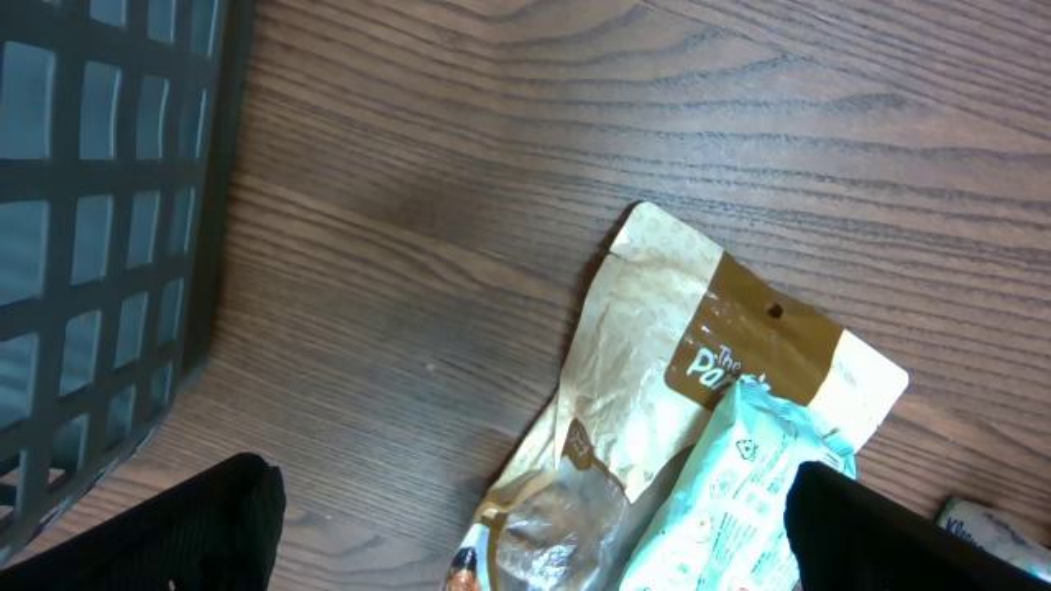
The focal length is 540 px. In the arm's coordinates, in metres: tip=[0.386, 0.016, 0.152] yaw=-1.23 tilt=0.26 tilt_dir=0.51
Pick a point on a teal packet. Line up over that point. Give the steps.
Teal packet: pixel (713, 547)
Going straight down, the gripper lands at: (540, 304)
Offset right in the picture ≈ 0.073 m
Offset up in the picture ≈ -0.088 m
Picture right, in the arm's axes = (cos(yaw), sin(yaw)) = (cos(-1.23), sin(-1.23)) = (0.334, -0.942)
Picture up, in the arm's axes = (-sin(yaw), cos(yaw)) = (0.942, 0.334)
Move = offset right × picture right + offset up × picture up = 0.073 × (0.334, -0.942) + (-0.088) × (0.942, 0.334) = (-0.059, -0.098) m
New position = tip + move = (0.386, 0.016) + (-0.059, -0.098) = (0.327, -0.082) m
Distance to move = √((-0.059)² + (-0.098)²) = 0.114 m
Lined up before the move (within 0.02 m)? 0.114 ≥ 0.02, so no
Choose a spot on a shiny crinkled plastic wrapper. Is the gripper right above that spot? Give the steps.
Shiny crinkled plastic wrapper: pixel (687, 327)
Going straight down, the gripper lands at: (540, 304)
Offset right in the picture ≈ 0.062 m
Offset up in the picture ≈ -0.003 m
Picture right, in the arm's axes = (cos(yaw), sin(yaw)) = (cos(-1.23), sin(-1.23)) = (0.334, -0.942)
Picture up, in the arm's axes = (-sin(yaw), cos(yaw)) = (0.942, 0.334)
Move = offset right × picture right + offset up × picture up = 0.062 × (0.334, -0.942) + (-0.003) × (0.942, 0.334) = (0.018, -0.059) m
New position = tip + move = (0.386, 0.016) + (0.018, -0.059) = (0.404, -0.043) m
Distance to move = √(0.018² + (-0.059)²) = 0.062 m
Lined up (within 0.02 m)? 0.062 ≥ 0.02, so no
